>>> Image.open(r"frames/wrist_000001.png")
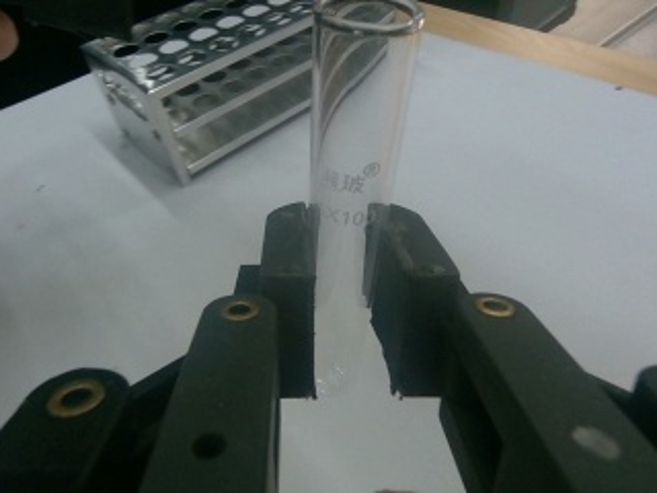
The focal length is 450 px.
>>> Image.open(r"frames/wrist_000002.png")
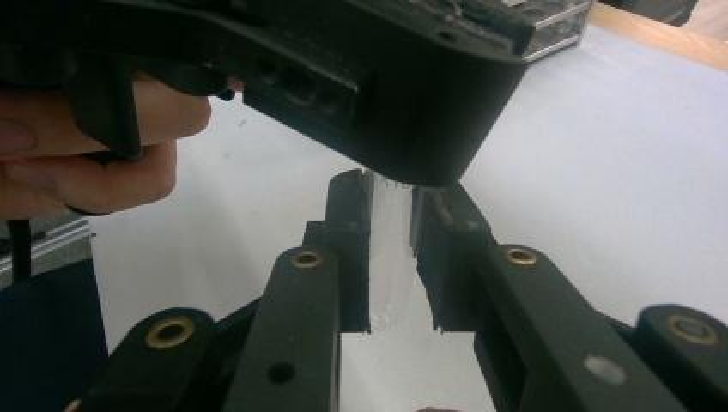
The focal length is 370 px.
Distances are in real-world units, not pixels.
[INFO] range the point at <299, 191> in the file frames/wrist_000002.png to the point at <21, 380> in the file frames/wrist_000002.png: 21 cm.
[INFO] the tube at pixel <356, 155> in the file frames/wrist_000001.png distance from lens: 7 cm.
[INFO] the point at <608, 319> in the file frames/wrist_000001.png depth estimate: 22 cm.
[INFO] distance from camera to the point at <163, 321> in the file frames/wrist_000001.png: 23 cm.
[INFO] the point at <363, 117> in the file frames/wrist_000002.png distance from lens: 5 cm.
